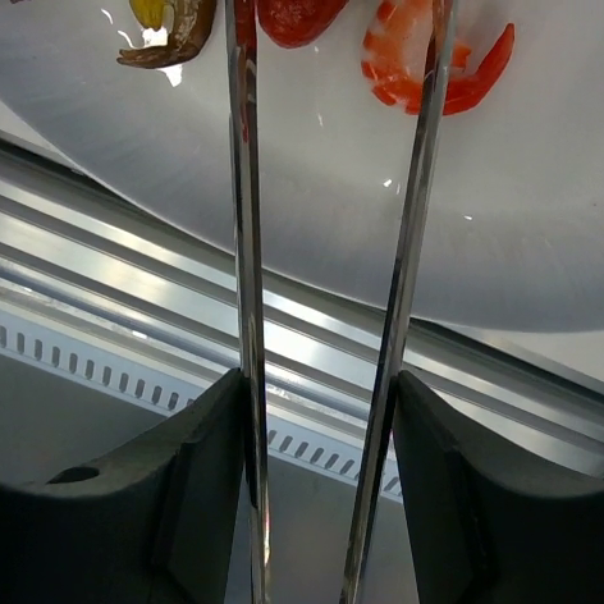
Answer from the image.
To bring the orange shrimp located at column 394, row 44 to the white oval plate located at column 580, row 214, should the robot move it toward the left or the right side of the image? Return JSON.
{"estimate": "right"}

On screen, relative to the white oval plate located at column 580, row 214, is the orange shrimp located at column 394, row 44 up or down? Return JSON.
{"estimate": "up"}

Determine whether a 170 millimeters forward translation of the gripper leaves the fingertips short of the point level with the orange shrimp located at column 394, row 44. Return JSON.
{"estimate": false}

